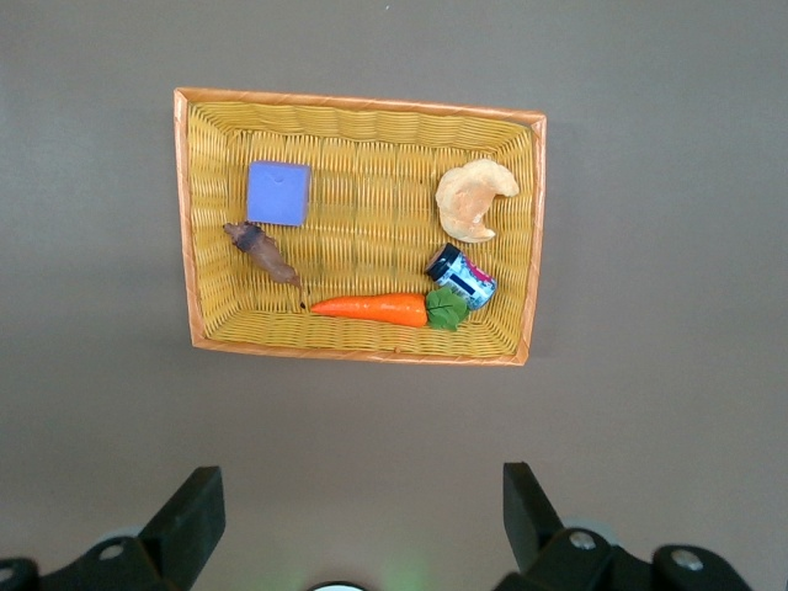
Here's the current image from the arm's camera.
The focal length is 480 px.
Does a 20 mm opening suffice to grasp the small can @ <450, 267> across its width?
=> no
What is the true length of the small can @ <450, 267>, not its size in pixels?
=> Around 82 mm long.
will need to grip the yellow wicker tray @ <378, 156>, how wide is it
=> Around 396 mm across.
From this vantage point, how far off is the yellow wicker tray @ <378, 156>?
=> Its depth is about 566 mm.
